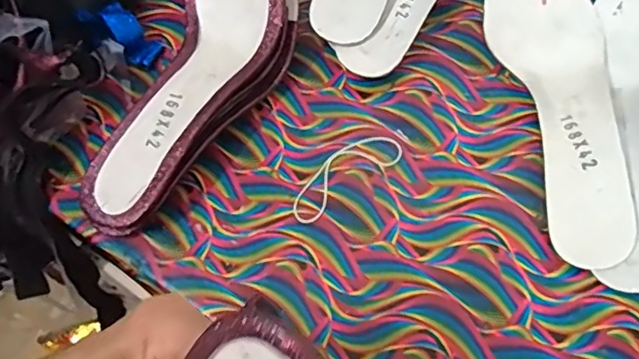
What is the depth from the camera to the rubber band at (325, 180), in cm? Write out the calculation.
Edges: (291, 212), (399, 143)
Real span parallel to the image plane ≈ 9.1 cm
Span in the image = √((399 - 291)² + (212 - 143)²) = 128 px
Focal length ≈ 560 px
Distance from the camera = focal length · real span / span in the image = 560 · 9.1 / 128 = 39.8 cm
